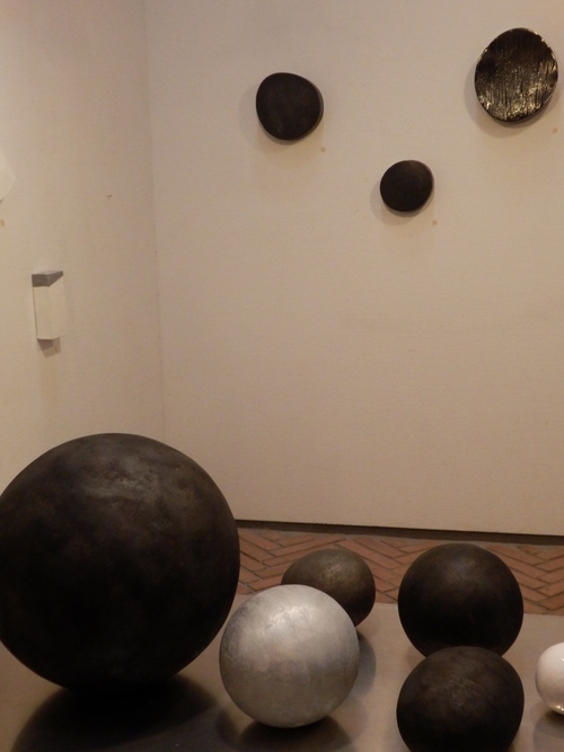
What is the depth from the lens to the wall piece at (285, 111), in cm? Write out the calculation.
Edges: (289, 73), (289, 142)
Real size parallel to the image plane ≈ 22.4 cm
Size in the image = 142 - 73 = 69 px
Focal length ≈ 980 px
Depth = focal length · real size / size in the image = 980 · 22.4 / 69 = 318.1 cm
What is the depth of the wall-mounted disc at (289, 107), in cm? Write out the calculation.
Edges: (289, 73), (289, 142)
Real size parallel to the image plane ≈ 22.4 cm
Size in the image = 142 - 73 = 69 px
Depth = focal length · real size / size in the image = 980 · 22.4 / 69 = 318.1 cm
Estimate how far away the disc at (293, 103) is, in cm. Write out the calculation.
Edges: (289, 73), (289, 142)
Real size parallel to the image plane ≈ 22.4 cm
Size in the image = 142 - 73 = 69 px
Depth = focal length · real size / size in the image = 980 · 22.4 / 69 = 318.1 cm
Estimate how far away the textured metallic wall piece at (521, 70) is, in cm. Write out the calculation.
Edges: (516, 28), (516, 123)
Real size parallel to the image plane ≈ 29.0 cm
Size in the image = 123 - 28 = 95 px
Depth = focal length · real size / size in the image = 980 · 29.0 / 95 = 299.2 cm
